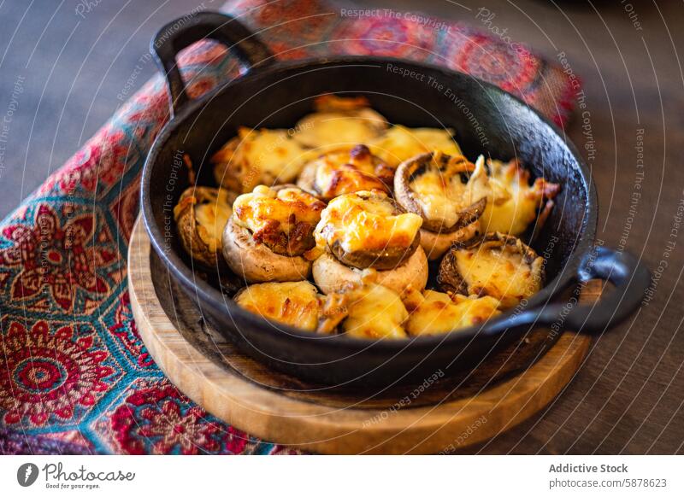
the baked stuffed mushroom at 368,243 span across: 4.2 cm
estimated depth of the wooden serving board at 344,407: 41.6 cm
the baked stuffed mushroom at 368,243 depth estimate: 40.8 cm
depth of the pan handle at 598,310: 38.1 cm
